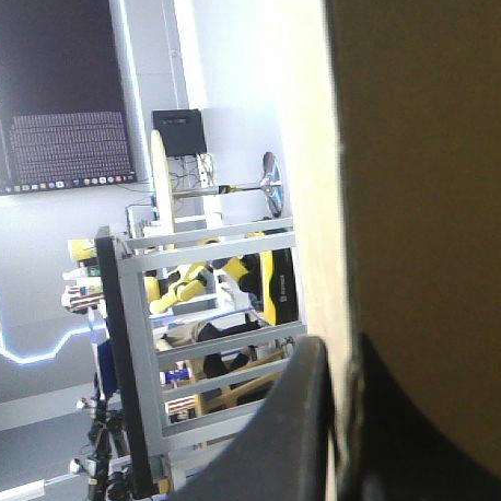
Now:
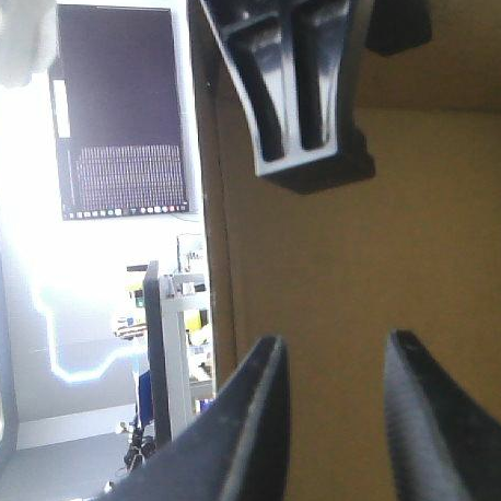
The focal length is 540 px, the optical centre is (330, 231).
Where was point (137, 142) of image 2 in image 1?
[73, 109]
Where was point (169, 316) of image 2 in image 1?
[127, 278]
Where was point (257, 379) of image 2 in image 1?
on the gripper
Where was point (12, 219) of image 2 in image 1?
out of view
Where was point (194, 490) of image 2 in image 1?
on the gripper
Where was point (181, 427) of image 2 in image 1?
[150, 396]
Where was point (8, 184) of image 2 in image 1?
out of view
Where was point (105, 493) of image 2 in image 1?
on the gripper
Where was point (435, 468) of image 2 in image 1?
on the gripper
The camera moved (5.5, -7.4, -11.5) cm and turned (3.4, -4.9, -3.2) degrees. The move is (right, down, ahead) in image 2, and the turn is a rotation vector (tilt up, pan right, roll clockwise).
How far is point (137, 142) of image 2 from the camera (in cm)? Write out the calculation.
Same point in image 1: (73, 109)
Lens distortion: small
Without the rotation = (73, 109) rotated by (-3.4, 4.9, 3.2) degrees = (136, 134)
Parallax in y = 134 − 142 = -8 px, too small to triangulate
Estimated depth ≈ 533.4 cm
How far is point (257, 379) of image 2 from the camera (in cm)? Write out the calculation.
Same point in image 1: it moves with the camera, so can't triangulate
Estimated depth ≈ 9.4 cm
